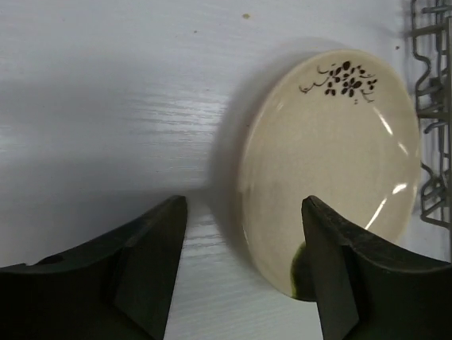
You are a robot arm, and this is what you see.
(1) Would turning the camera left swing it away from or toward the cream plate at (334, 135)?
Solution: away from
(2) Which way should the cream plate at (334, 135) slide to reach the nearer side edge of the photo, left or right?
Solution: right
